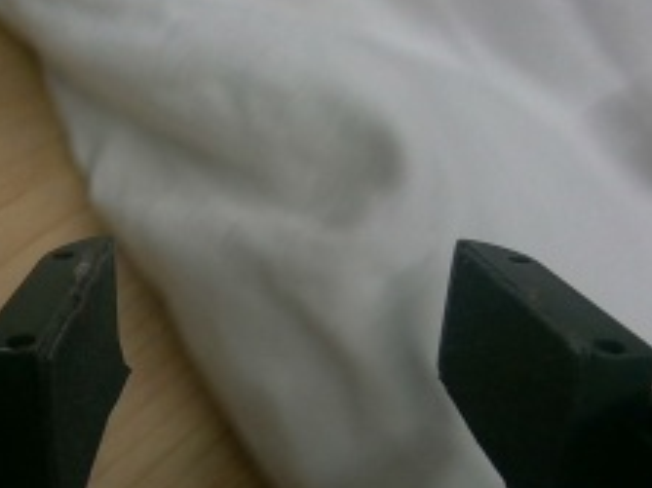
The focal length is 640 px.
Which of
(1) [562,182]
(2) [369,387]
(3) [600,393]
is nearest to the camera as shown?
(3) [600,393]

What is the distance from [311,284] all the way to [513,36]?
0.455 ft

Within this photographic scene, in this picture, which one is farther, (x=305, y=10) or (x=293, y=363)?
(x=305, y=10)

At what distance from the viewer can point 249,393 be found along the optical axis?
0.455 feet

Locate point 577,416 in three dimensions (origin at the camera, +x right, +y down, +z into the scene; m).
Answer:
(0.029, 0.020, 0.078)

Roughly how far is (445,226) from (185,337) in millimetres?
71

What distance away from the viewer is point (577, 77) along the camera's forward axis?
0.756 feet

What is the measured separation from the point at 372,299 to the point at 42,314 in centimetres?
8.0

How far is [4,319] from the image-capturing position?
7.2 cm

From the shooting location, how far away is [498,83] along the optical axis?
0.717ft

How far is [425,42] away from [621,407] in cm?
16.6

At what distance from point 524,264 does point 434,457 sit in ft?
0.153

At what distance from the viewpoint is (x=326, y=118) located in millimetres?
167

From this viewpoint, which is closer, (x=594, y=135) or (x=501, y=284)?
(x=501, y=284)

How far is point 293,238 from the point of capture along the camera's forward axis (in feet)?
0.481

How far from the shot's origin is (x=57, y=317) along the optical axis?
74 millimetres

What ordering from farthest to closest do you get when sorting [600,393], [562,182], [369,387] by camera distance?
1. [562,182]
2. [369,387]
3. [600,393]

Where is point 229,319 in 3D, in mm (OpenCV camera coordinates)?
(-22, 17, 142)

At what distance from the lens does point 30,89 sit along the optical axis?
178 mm

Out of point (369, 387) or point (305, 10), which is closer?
point (369, 387)

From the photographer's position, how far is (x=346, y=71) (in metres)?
0.176

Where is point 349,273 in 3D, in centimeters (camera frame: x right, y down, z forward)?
(0.5, 0.7, 14.2)

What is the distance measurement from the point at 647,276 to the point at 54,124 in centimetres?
17.2
